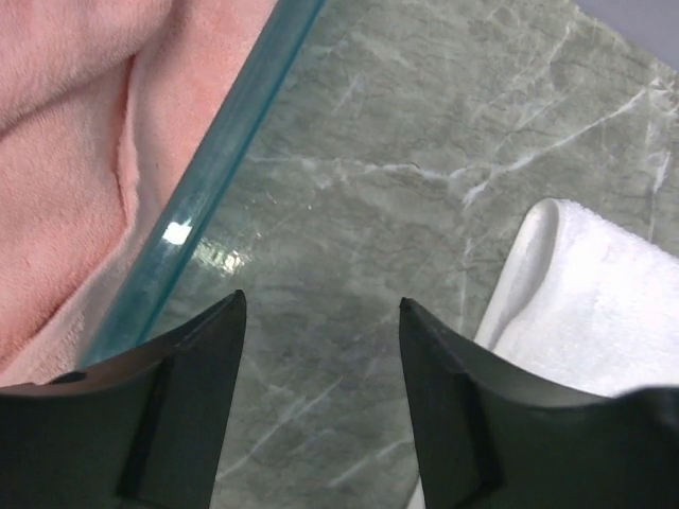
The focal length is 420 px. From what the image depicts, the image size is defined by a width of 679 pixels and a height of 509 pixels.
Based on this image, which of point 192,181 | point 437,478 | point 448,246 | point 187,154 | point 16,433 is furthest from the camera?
point 448,246

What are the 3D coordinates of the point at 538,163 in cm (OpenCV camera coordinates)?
(12.7, -5.9, 26.2)

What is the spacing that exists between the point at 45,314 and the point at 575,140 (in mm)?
302

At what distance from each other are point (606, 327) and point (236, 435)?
0.23 meters

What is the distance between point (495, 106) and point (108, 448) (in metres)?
0.27

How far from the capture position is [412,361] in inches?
4.64

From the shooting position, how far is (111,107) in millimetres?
169

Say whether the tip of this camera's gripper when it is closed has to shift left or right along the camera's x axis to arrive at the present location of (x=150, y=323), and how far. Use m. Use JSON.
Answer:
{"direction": "left", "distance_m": 0.054}

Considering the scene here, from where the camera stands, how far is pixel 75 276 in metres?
0.15

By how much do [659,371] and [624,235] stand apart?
94 millimetres

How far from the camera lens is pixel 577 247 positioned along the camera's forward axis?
0.852 ft

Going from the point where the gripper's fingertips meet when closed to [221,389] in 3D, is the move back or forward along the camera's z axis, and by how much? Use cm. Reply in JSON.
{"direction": "back", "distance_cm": 3.3}

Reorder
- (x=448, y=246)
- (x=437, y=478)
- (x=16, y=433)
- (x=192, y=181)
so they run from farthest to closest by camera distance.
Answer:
(x=448, y=246), (x=192, y=181), (x=437, y=478), (x=16, y=433)

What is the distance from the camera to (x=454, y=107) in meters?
0.25

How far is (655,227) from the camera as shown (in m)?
0.28

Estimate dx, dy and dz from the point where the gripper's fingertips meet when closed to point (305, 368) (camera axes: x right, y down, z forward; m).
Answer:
(-0.012, 0.042, 0.074)

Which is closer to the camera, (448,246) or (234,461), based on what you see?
(234,461)

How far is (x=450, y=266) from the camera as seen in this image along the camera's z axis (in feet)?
0.80

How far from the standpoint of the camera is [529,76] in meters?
0.26

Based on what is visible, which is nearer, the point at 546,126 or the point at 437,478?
the point at 437,478

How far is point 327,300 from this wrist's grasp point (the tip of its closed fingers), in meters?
0.08

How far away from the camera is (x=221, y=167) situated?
5.44 inches

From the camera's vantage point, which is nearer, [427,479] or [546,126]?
[427,479]

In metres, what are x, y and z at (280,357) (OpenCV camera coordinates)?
(-0.031, 0.054, 0.221)

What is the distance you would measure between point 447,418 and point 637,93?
308mm

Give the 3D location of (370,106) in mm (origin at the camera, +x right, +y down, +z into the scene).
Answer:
(19, -87, 240)

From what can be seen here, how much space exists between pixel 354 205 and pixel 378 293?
5.1 cm
